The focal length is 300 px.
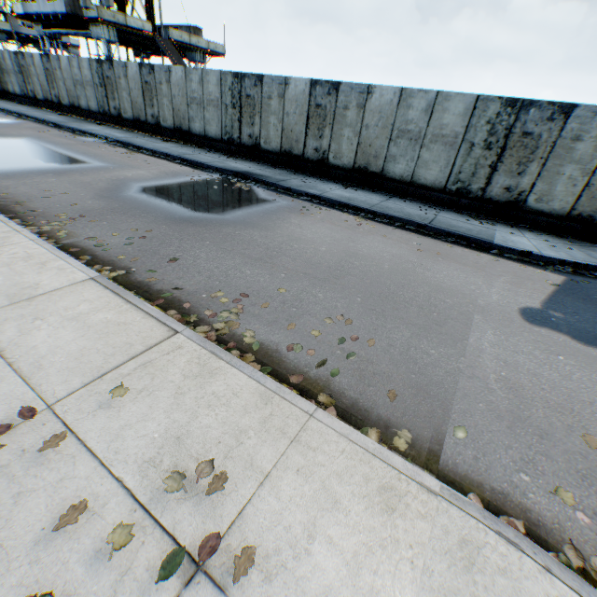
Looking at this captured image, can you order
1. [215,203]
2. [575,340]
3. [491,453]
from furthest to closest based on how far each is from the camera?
[215,203] → [575,340] → [491,453]

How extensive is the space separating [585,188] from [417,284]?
7416 mm

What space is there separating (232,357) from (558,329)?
5424 mm

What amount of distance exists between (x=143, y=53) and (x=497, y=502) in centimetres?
4502

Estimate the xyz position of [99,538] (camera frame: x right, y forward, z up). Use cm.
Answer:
(-126, 189, -152)

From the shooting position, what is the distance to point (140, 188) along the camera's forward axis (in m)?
9.05

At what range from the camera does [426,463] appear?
9.12 feet

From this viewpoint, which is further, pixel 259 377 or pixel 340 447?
pixel 259 377

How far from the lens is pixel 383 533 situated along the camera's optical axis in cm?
210

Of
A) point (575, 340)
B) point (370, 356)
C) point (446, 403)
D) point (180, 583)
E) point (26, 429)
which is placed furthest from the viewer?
point (575, 340)

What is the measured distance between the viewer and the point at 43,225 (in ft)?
20.0

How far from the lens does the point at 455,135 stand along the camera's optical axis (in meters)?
9.98

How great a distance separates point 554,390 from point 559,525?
188 centimetres

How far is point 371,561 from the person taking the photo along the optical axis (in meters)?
1.96

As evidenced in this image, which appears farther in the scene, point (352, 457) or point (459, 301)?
point (459, 301)

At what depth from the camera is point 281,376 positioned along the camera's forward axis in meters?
3.46

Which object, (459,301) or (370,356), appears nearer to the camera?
(370,356)

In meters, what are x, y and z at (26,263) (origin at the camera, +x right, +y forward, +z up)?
(-4.06, 4.46, 0.52)

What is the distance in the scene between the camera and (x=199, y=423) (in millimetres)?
2623

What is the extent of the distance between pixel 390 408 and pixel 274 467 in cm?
149

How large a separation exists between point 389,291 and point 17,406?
16.8 feet

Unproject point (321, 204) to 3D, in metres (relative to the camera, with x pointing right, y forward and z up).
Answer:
(0.77, 9.99, 3.14)

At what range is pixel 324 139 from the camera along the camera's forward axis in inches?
488
